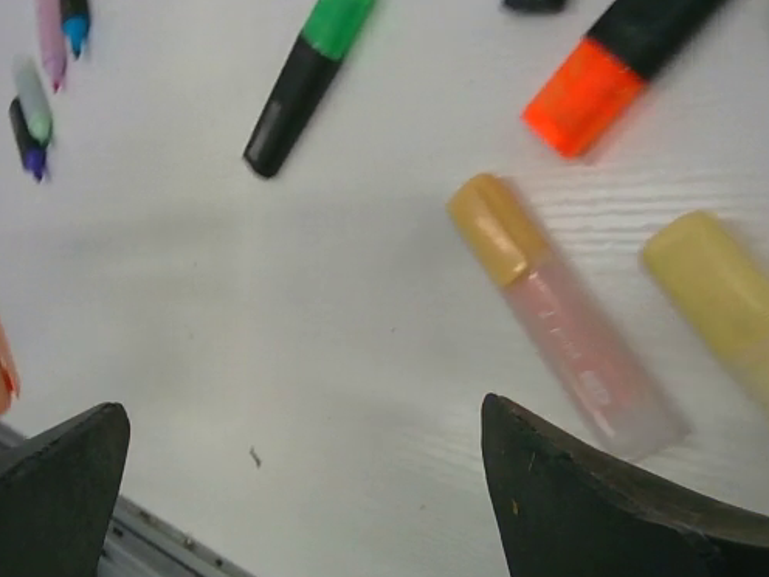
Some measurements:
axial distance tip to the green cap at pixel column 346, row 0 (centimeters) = 21
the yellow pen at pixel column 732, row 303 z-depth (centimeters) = 17
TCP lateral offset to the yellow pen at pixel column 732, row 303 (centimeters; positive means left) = -12
